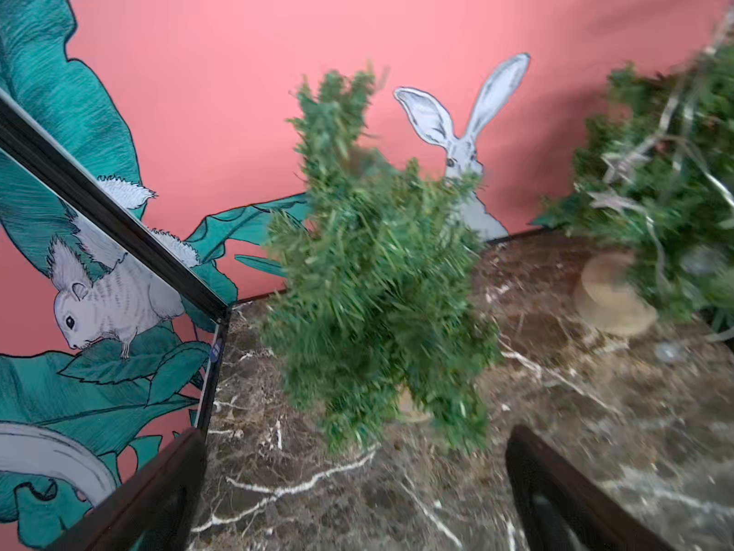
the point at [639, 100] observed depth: 26.8 centimetres
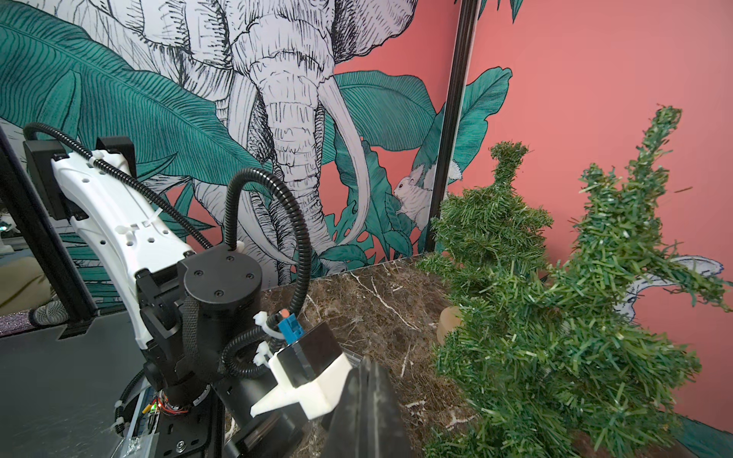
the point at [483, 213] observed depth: 44.6 centimetres
